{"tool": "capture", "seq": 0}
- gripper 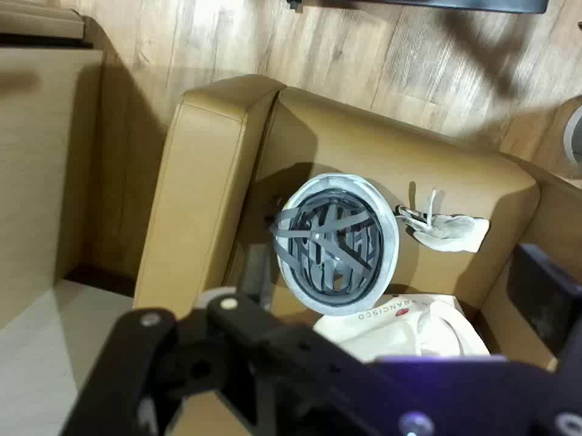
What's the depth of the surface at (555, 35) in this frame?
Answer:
4 ft.
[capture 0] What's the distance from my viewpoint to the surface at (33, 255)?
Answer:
4 ft.
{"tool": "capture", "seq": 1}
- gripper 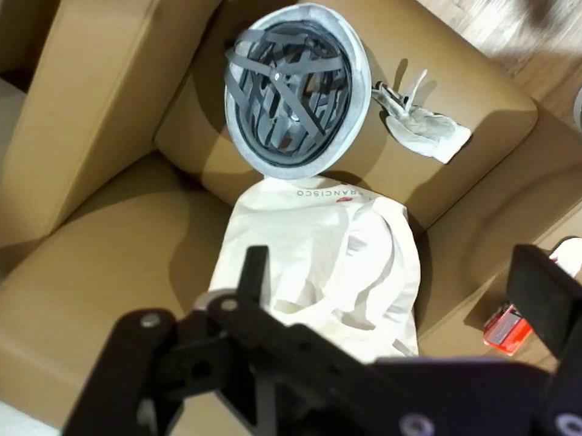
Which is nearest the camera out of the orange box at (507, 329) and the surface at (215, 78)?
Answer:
The orange box at (507, 329).
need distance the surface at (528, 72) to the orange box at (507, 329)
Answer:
3 ft.
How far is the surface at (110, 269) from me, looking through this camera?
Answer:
2 ft.
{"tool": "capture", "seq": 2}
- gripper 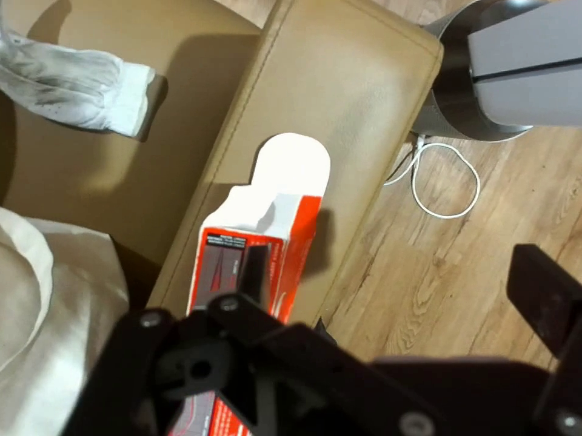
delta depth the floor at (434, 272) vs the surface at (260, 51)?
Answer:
3 ft.
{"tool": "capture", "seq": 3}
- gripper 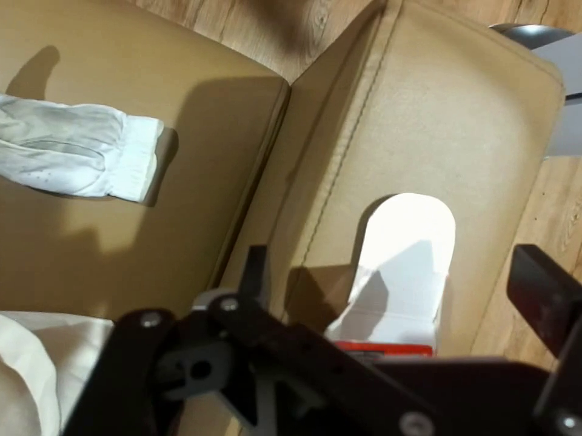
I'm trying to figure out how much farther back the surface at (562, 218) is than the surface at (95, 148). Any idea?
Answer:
2 ft.
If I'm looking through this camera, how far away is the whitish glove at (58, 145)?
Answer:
1 ft.
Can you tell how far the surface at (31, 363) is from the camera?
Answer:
1 ft.
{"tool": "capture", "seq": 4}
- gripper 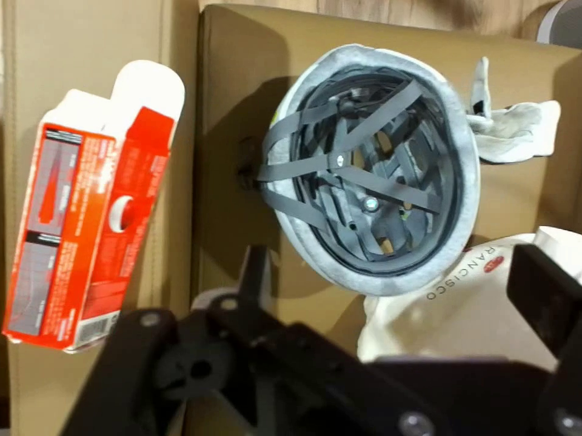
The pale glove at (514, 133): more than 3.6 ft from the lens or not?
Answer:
No.
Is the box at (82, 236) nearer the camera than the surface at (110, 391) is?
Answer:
No.
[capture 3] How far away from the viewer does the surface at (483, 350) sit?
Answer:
3 ft.
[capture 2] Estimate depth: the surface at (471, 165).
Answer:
3 ft.
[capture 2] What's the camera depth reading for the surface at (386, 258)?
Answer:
3 ft.
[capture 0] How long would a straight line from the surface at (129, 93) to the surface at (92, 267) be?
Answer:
2 ft.
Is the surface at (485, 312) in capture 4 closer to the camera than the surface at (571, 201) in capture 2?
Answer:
Yes.
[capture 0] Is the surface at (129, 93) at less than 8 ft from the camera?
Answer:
Yes.
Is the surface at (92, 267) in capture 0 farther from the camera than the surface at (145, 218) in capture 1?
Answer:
Yes.
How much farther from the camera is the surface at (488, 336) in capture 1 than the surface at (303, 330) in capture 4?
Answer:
2 ft.
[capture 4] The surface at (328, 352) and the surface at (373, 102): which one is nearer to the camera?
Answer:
The surface at (328, 352).
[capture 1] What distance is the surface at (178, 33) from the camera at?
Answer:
2 ft.
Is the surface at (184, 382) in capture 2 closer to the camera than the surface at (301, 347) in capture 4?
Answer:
No.
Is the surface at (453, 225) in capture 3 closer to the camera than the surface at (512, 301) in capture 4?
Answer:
No.
